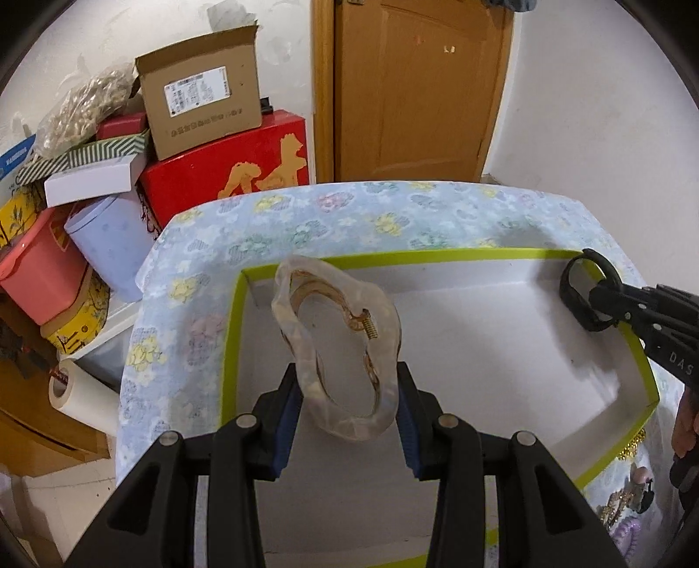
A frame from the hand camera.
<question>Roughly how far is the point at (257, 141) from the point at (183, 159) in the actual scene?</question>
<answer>0.169 m</answer>
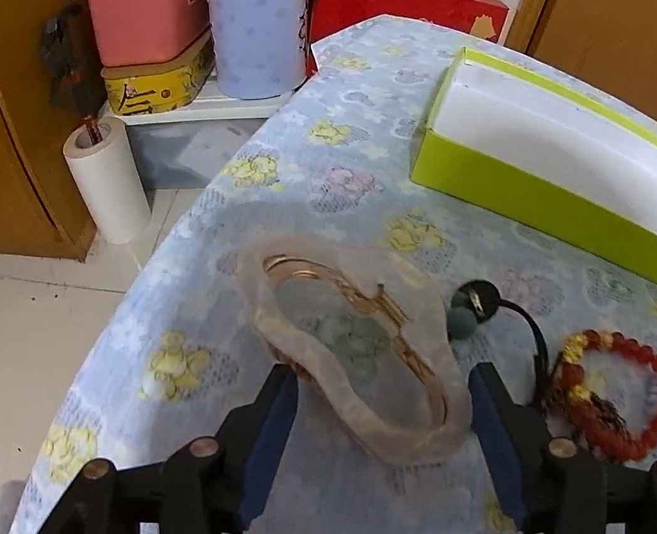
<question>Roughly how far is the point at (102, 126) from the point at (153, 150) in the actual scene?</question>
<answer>0.150 m</answer>
